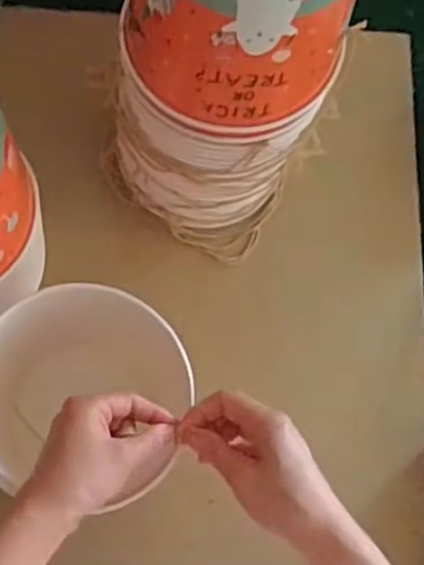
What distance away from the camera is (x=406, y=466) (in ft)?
2.139

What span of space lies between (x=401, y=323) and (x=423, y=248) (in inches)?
3.19

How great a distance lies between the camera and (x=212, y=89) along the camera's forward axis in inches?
18.91

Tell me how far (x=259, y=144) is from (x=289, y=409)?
0.257m

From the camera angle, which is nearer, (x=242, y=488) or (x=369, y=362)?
(x=242, y=488)

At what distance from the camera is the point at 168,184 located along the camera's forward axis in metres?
0.621

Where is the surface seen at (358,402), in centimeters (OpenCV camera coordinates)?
(13.3, 11.1, 66.6)

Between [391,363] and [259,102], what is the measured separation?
1.014 feet

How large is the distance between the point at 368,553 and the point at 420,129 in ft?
1.526

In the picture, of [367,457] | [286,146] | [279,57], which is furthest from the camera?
[367,457]

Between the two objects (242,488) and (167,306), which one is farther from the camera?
(167,306)

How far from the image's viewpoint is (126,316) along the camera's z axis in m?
0.659

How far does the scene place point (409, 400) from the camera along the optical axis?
2.222 feet

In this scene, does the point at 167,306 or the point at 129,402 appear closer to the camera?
the point at 129,402

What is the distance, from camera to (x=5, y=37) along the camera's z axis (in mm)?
624

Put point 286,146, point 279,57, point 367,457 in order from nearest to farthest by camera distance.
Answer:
1. point 279,57
2. point 286,146
3. point 367,457

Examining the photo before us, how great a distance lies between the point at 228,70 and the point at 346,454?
36.9 centimetres

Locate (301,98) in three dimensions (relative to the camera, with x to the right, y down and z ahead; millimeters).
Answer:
(62, -130, 512)

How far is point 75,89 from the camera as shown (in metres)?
0.638

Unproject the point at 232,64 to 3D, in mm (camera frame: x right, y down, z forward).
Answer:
(12, -136, 450)

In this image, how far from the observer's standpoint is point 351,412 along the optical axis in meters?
0.663

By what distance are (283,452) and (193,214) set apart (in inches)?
10.41

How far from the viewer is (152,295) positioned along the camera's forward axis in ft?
2.205
